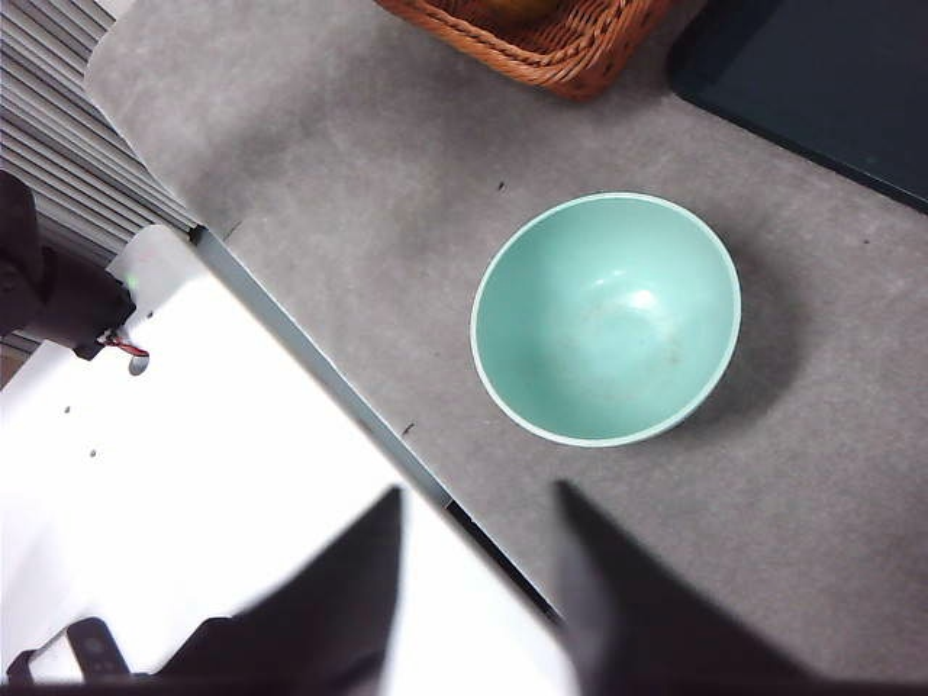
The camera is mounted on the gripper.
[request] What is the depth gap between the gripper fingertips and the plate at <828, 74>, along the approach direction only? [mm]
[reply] 259 mm
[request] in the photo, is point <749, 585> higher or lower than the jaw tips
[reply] lower
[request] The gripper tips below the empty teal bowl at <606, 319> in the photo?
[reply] yes
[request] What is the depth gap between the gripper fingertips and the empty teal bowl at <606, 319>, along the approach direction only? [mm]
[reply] 219 mm
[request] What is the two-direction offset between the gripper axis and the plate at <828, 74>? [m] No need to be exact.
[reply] 0.18 m right and 0.08 m up
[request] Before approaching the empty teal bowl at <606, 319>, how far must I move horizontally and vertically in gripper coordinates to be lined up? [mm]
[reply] 68 mm right and 39 mm down
